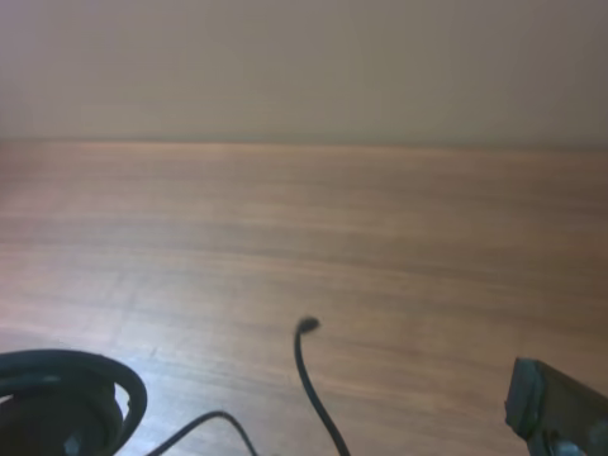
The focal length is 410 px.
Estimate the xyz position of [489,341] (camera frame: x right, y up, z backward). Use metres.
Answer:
(0.184, -0.112, -0.399)

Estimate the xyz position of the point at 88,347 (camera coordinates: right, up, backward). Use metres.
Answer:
(-0.249, -0.138, -0.482)

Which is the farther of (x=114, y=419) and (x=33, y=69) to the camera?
(x=33, y=69)

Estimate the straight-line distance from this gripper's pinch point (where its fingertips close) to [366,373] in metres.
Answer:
0.330

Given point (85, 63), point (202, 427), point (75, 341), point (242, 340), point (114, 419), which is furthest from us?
point (85, 63)

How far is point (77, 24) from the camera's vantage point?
0.623 meters

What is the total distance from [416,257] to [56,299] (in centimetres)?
46.1

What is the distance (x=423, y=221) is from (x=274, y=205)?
0.207 m

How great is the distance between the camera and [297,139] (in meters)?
0.683

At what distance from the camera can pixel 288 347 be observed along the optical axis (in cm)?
43.5

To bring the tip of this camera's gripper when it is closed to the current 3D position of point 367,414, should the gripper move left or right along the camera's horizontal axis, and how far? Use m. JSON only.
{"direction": "right", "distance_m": 0.056}

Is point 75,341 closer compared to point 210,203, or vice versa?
point 75,341

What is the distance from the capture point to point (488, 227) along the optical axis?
492 mm

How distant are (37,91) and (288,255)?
22.98 inches

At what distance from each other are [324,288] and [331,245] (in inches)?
2.53

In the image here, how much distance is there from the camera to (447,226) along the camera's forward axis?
50.5 cm

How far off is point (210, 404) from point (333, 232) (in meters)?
0.247

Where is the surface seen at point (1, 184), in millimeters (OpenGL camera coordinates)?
(-541, 79, -752)

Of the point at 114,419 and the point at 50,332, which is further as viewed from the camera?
the point at 50,332

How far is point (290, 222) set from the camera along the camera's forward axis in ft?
1.834

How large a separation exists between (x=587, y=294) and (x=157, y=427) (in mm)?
454

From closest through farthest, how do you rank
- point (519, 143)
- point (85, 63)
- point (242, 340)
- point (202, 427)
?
1. point (202, 427)
2. point (242, 340)
3. point (519, 143)
4. point (85, 63)

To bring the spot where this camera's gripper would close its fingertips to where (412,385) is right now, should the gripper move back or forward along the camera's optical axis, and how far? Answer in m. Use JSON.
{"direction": "forward", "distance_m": 0.290}

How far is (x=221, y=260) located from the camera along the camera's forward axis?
536 mm

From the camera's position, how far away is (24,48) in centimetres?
68.3

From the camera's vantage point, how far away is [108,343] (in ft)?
1.572

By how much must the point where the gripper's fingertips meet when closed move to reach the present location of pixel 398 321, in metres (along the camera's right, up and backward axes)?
(0.097, -0.064, -0.338)
